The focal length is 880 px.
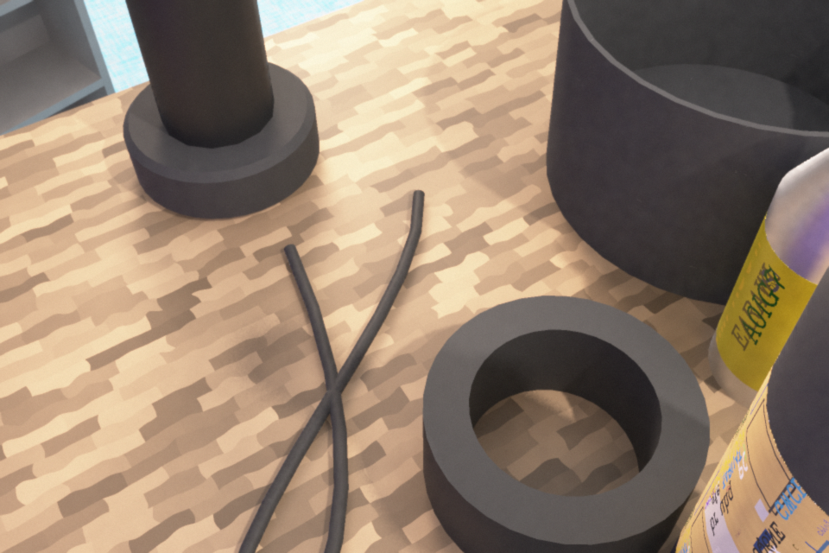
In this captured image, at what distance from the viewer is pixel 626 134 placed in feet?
1.291

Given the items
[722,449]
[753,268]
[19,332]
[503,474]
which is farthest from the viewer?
[19,332]

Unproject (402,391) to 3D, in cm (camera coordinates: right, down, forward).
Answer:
(-0.5, 5.4, 40.9)

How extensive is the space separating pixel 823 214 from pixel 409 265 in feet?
0.666

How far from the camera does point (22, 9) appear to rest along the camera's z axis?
1.567 meters

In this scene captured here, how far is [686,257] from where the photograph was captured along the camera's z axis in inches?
16.60

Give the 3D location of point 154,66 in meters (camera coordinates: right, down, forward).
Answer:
(-0.129, -0.104, 0.433)

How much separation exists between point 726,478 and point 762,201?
16.2 cm

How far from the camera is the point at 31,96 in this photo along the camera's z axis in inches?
60.53

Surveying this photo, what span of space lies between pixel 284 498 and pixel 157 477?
57 millimetres

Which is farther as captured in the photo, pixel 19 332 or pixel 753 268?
pixel 19 332

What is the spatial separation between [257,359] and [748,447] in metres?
0.246

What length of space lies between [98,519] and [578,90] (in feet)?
0.945

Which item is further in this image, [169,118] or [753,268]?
[169,118]

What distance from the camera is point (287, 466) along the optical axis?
0.378m

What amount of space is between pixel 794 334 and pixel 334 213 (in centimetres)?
30.2

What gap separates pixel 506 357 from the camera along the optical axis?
378 millimetres

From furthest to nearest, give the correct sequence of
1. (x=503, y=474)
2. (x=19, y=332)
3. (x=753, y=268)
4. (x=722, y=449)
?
(x=19, y=332) > (x=722, y=449) > (x=753, y=268) > (x=503, y=474)

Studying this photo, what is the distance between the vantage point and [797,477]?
21.6 cm

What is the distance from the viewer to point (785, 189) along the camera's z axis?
33.6 cm

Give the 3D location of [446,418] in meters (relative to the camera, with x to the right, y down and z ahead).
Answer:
(0.013, 0.056, 0.345)

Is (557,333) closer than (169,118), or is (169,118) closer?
(557,333)

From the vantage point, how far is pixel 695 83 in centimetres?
54.3
